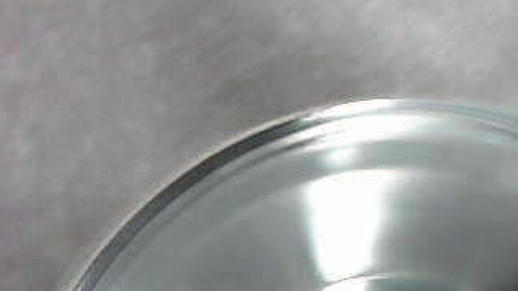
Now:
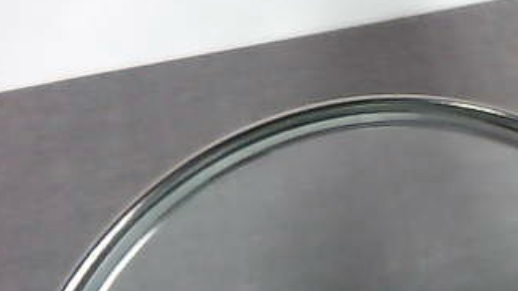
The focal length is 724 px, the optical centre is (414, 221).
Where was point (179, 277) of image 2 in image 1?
out of view
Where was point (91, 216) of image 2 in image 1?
out of view
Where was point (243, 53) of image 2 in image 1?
out of view
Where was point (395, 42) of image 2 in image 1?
out of view
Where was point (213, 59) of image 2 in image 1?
out of view
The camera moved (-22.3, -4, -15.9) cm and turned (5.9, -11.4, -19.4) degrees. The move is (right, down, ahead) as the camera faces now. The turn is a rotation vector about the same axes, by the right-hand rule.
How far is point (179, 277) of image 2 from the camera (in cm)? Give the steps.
Match in image 1: out of view, so can't triangulate
Depth ≈ 46.7 cm
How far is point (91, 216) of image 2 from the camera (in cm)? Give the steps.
Match in image 1: out of view, so can't triangulate
Depth ≈ 50.9 cm
